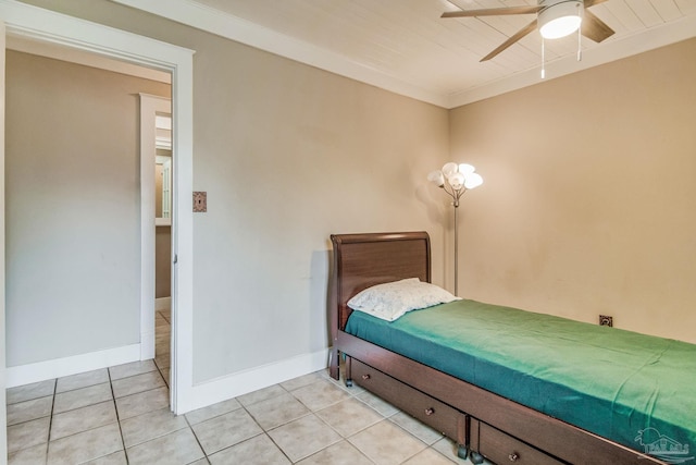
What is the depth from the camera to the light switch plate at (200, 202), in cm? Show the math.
Edge pixels: (199, 191), (200, 213)
Real span across the view: about 14.2 cm
Span in the image = sqrt((200 - 199)^2 + (213 - 191)^2) = 22 px
Focal length: about 350 px
Distance = focal length * real span / span in the image = 350 * 14.2 / 22 = 225.9 cm
